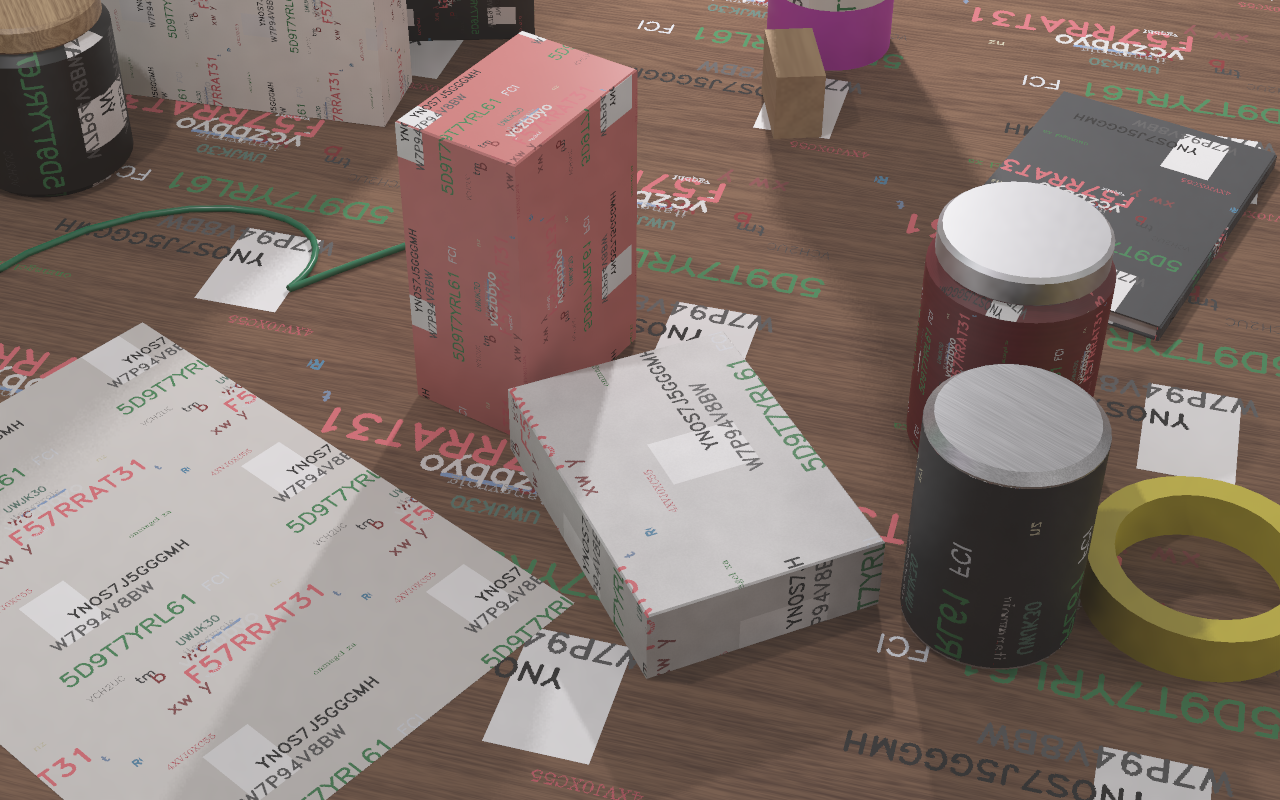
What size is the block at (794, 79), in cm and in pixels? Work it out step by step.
Real size: about 6.5 cm
Edges: (794, 29), (794, 137)
Apparent size = 137 - 29 = 108 px
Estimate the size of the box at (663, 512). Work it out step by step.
Real size: about 11.5 cm
Edges: (578, 563), (800, 432)
Apparent size = sqrt((800 - 578)^2 + (563 - 432)^2) = 258 px
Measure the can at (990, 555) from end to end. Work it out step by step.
Real size: about 12.6 cm
Edges: (969, 665), (1029, 366)
Apparent size = sqrt((1029 - 969)^2 + (665 - 366)^2) = 305 px
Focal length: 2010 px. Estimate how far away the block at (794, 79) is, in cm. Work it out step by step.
Distance = focal length * real size / apparent size = 2010 * 6.5 / 108 = 121.0 cm
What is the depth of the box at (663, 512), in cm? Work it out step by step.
Distance = focal length * real size / apparent size = 2010 * 11.5 / 258 = 89.6 cm
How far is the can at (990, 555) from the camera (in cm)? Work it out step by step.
Distance = focal length * real size / apparent size = 2010 * 12.6 / 305 = 83.0 cm
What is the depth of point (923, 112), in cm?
117.0
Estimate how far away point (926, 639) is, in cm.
83.8
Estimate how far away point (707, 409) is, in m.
0.904
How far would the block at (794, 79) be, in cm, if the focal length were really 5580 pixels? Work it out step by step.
Distance = focal length * real size / apparent size = 5580 * 6.5 / 108 = 335.8 cm
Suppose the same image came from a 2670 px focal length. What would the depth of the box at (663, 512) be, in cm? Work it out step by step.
Distance = focal length * real size / apparent size = 2670 * 11.5 / 258 = 119.0 cm
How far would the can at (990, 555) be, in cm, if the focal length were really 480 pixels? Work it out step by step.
Distance = focal length * real size / apparent size = 480 * 12.6 / 305 = 19.8 cm
